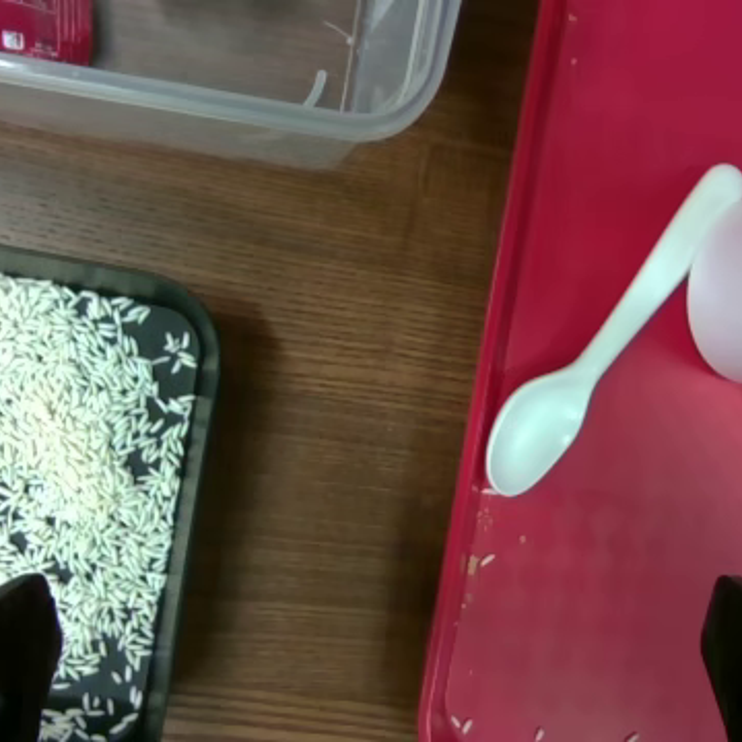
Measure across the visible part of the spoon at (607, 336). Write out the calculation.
Real size ≈ 15.7 cm
Opposite edges: (491, 481), (739, 172)
Apparent size = √((739 - 491)² + (481 - 172)²) = 396 px
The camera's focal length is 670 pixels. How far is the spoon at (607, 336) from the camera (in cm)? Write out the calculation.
Depth = focal length · real size / apparent size = 670 · 15.7 / 396 = 26.6 cm
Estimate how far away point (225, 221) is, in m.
0.241
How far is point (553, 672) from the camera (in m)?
0.280
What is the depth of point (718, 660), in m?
0.092
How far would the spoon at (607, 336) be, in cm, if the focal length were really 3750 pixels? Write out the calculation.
Depth = focal length · real size / apparent size = 3750 · 15.7 / 396 = 148.7 cm
